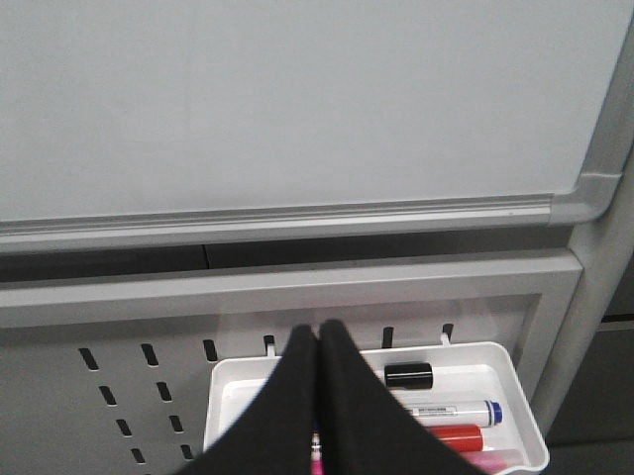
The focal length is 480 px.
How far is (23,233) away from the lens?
0.248m

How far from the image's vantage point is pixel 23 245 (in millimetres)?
248

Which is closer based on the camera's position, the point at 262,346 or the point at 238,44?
the point at 238,44

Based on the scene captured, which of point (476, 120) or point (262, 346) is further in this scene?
point (262, 346)

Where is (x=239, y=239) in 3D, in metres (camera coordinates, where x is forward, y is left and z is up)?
(0.255, 0.043, -0.007)

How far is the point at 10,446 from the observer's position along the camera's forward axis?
0.380 meters

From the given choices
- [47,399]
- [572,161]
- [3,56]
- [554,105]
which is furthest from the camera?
[47,399]

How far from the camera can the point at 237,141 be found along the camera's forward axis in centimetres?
22.5

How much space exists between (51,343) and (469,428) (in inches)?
10.61

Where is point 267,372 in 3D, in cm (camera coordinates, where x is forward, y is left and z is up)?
(33.6, 3.7, -10.1)

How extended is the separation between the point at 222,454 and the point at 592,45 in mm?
220

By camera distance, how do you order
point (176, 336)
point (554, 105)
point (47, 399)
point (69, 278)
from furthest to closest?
point (47, 399), point (176, 336), point (69, 278), point (554, 105)

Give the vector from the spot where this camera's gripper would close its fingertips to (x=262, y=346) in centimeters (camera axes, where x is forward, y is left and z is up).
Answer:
(21.6, 4.1, -5.0)

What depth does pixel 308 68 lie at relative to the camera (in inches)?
8.15

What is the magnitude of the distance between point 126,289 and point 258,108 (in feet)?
0.460

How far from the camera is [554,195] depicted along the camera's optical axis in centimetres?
25.5

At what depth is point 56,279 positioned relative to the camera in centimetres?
28.2

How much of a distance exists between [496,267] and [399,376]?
102mm

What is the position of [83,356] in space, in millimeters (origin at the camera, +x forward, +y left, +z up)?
(324, 157, -86)

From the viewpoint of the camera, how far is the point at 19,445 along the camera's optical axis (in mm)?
379

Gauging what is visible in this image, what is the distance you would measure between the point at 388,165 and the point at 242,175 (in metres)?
0.072

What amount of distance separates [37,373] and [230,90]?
0.249 metres

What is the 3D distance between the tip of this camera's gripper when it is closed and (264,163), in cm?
13.4

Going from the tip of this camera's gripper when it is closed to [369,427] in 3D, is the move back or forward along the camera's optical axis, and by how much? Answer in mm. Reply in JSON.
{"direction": "back", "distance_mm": 46}

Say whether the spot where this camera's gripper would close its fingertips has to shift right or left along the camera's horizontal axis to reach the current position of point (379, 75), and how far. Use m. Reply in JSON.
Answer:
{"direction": "right", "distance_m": 0.025}

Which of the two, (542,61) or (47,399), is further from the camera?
(47,399)

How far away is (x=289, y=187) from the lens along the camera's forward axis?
0.796ft
